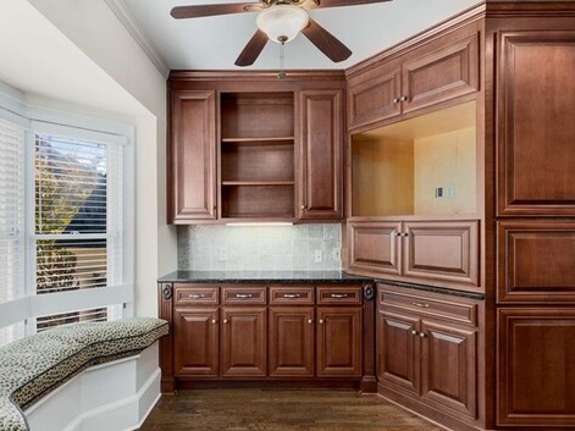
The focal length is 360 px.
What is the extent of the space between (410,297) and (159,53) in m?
2.65

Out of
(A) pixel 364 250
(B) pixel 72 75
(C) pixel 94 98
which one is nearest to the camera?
(B) pixel 72 75

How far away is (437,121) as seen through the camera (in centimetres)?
280

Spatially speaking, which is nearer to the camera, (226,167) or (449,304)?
(449,304)

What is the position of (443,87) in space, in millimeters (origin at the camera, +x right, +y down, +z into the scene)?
(1052, -865, 2485)

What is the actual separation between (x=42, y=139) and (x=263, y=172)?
1812 millimetres

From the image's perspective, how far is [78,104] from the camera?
2570 mm

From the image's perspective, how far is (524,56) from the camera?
2.27m

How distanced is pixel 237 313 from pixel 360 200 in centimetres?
146

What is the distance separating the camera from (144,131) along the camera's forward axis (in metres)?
2.90

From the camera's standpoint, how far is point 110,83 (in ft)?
7.24

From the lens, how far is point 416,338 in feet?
8.46

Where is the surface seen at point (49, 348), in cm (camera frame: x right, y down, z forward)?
(-130, 73, 187)

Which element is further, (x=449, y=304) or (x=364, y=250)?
(x=364, y=250)

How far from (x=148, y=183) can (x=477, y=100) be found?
2.45 meters

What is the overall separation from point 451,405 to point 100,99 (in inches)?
125

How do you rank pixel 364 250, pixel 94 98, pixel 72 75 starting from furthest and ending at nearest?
pixel 364 250
pixel 94 98
pixel 72 75

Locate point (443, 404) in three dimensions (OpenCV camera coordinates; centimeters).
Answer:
(104, 126, 241)

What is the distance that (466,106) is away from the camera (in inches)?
97.3

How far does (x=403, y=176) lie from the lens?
344 centimetres

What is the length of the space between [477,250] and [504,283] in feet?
0.81

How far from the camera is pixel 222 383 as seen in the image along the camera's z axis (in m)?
2.90

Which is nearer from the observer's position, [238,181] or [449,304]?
[449,304]
